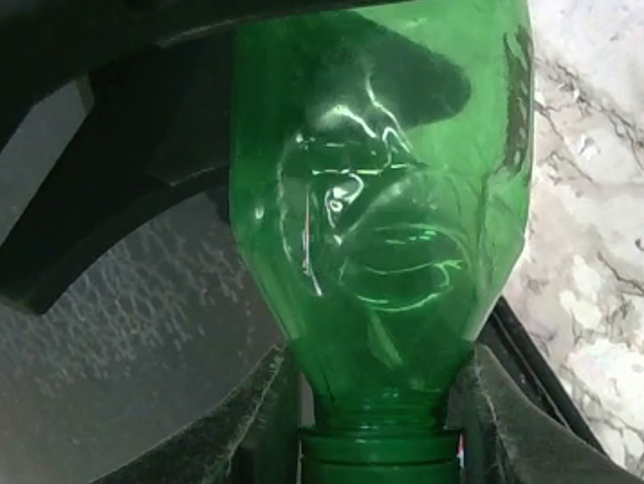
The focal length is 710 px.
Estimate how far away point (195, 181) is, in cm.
16.1
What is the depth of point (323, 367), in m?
0.13
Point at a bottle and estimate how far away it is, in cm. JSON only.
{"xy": [383, 120], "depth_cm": 12.5}
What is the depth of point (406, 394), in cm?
13.0
